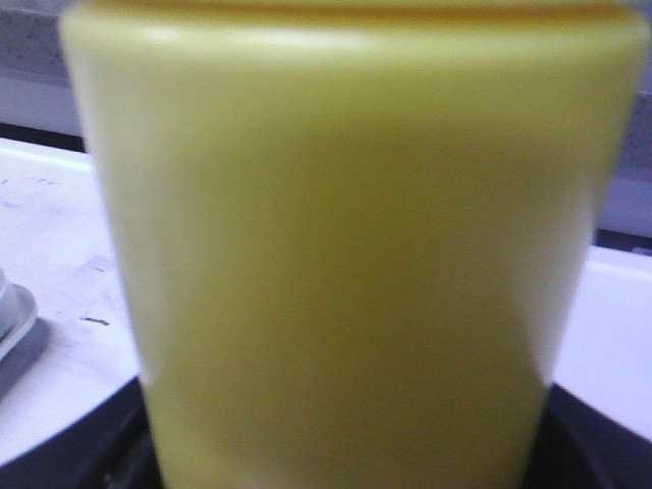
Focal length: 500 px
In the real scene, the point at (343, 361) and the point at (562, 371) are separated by 215 millimeters, point to point.
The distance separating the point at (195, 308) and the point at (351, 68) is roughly 33 millimeters.
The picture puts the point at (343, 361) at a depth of 55 millimeters.
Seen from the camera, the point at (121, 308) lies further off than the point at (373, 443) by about 191 millimeters.
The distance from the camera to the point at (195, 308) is 61 millimeters.
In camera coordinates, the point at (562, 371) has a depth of 234 millimeters.
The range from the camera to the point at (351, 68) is 49 millimeters.
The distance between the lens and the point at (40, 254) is 279 millimeters.
